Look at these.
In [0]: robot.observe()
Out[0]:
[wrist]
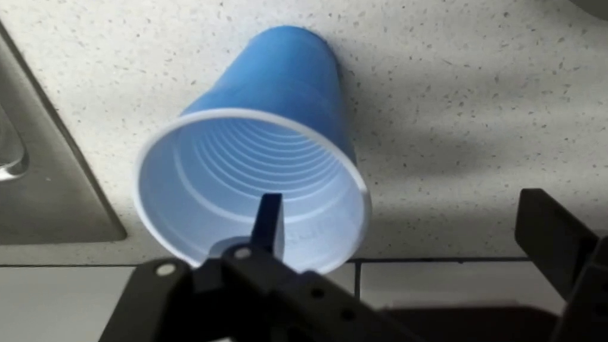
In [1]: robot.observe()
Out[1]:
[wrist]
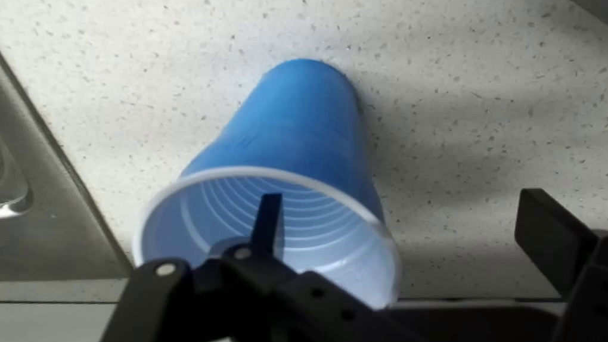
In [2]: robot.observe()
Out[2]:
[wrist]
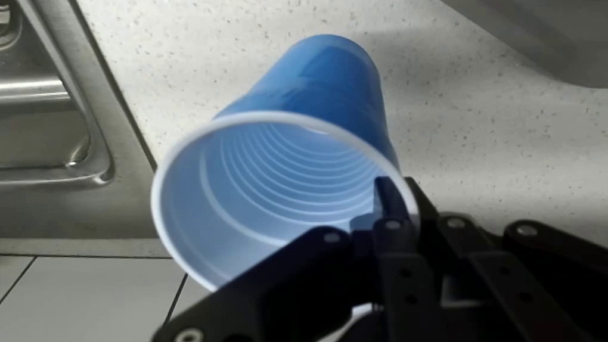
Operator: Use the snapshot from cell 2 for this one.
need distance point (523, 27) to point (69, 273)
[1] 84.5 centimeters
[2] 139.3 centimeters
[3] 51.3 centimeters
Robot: [3] 51.3 centimeters
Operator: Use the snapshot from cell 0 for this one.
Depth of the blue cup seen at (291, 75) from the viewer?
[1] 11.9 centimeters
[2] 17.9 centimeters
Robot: [2] 17.9 centimeters
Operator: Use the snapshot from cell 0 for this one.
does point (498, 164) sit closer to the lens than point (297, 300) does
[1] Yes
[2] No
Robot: [2] No
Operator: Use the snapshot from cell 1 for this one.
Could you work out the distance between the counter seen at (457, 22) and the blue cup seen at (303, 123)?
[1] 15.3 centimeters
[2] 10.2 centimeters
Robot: [2] 10.2 centimeters
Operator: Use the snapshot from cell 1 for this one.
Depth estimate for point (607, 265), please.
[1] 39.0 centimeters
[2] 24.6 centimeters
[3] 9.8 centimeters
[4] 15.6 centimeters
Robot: [3] 9.8 centimeters
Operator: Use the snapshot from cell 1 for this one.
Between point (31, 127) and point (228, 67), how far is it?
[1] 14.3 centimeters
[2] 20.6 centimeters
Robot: [1] 14.3 centimeters
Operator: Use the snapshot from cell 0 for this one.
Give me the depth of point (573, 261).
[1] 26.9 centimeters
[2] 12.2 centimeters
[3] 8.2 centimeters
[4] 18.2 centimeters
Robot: [2] 12.2 centimeters
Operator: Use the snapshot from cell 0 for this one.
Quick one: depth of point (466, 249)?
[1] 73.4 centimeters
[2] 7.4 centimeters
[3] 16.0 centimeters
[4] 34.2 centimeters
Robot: [4] 34.2 centimeters
